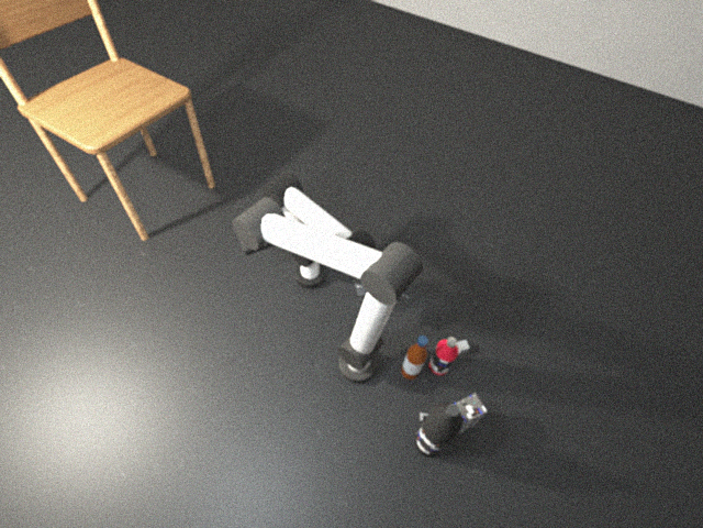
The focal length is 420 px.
1. From where the camera sits, does the bottle at (438, 429) lie nearer than the surface at (592, 358)? True or false?
true
2. How far away from the viewer does the surface at (403, 226) sit, in m? Number only.
1.82
3. The surface at (376, 374) is how far from the surface at (702, 391), in m? Number only.
1.12
4. The surface at (438, 393) — depth, in m? Number only.
1.38
5. How far off is the surface at (316, 276) from whoever took this picture, in m? Number only.
1.59
6. At what distance from the camera does the surface at (442, 348) appear, in m? Number only.
1.31
